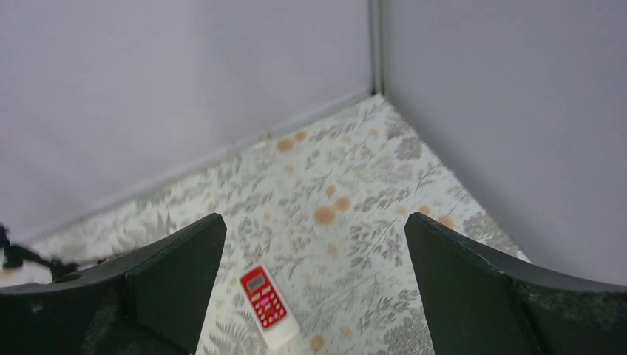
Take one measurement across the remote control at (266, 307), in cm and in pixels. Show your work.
True size ≈ 4.7 cm
Edges: (256, 314), (282, 298)
Apparent size = √((282 − 256)² + (314 − 298)²) = 31 px
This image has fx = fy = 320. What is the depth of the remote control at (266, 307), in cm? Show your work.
Distance from the camera = focal length × true size / apparent size = 320 × 4.7 / 31 = 48.5 cm
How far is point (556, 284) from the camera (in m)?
0.066
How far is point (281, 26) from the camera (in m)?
0.578
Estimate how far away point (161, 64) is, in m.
0.544
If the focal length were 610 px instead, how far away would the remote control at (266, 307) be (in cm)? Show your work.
Distance from the camera = focal length × true size / apparent size = 610 × 4.7 / 31 = 92.5 cm
